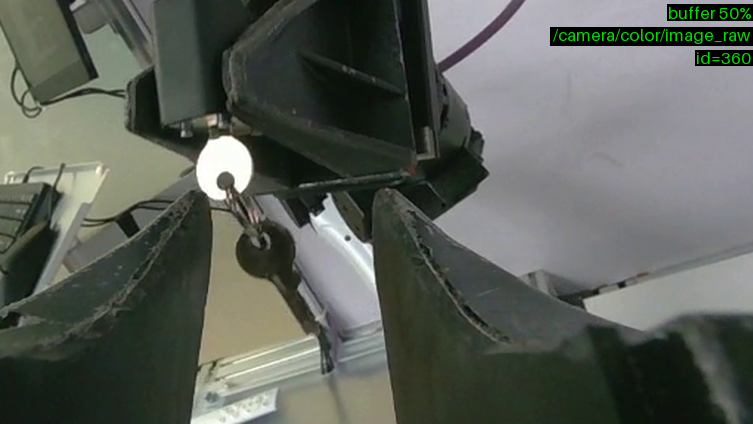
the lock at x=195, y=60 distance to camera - 5.6 inches
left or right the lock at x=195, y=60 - left
